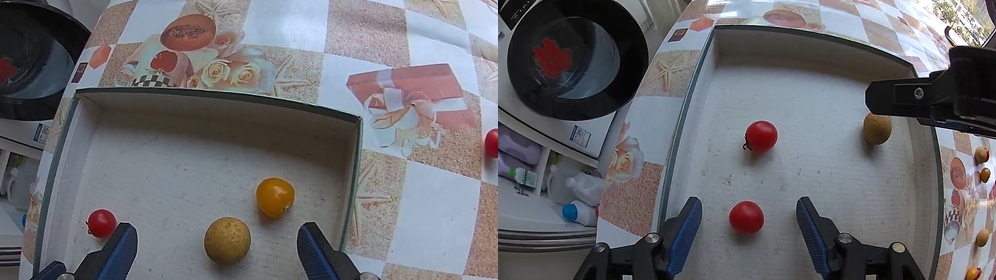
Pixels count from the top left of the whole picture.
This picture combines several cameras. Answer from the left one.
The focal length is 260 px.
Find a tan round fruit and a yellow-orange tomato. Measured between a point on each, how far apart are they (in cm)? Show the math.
Tan round fruit: at (227, 240), depth ≈ 13.2 cm
Yellow-orange tomato: at (275, 196), depth ≈ 13.4 cm
Difference across the image ≈ 3.4 cm
Depth difference = 13.4 - 13.2 = 0.2 cm
Straight-line distance = √(difference across the image² + depth difference²) = √(3.4² + 0.2²) = 3.4 cm
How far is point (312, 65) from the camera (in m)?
0.163
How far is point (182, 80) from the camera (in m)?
0.196
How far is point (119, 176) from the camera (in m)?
0.192
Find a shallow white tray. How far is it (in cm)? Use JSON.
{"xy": [205, 101], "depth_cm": 15.5}
